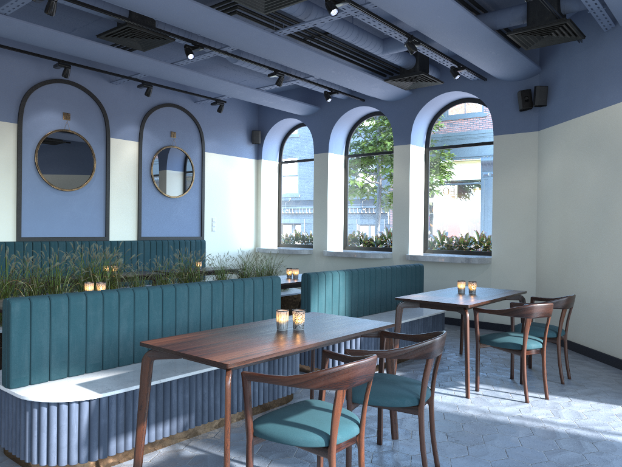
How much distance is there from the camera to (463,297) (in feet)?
16.2

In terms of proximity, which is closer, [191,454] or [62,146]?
[191,454]

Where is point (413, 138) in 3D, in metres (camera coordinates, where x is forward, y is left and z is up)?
(8.33, -1.59, 1.46)

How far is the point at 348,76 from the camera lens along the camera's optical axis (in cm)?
719

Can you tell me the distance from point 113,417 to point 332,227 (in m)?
6.66

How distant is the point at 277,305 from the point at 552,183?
4.08 meters

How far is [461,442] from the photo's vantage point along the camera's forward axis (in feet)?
11.4

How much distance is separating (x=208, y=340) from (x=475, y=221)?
6.07 metres

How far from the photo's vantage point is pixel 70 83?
7505 millimetres

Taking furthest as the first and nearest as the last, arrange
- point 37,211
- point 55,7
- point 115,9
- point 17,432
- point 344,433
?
point 37,211 → point 115,9 → point 55,7 → point 17,432 → point 344,433

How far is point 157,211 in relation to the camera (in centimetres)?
866

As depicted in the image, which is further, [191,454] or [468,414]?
[468,414]

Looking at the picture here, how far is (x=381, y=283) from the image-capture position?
5.92 meters

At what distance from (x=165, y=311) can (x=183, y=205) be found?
18.1ft

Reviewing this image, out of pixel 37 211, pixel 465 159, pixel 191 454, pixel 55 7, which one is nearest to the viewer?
pixel 191 454

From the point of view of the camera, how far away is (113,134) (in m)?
8.05

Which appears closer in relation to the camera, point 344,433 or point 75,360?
point 344,433

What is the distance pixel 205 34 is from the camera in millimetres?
5655

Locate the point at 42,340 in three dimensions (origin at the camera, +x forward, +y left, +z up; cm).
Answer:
(311, 155, -62)

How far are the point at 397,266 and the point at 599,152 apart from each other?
8.12ft

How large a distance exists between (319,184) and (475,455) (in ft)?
21.6

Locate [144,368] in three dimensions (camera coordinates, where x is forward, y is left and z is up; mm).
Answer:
(2831, 876, -710)

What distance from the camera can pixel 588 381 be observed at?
16.2 feet
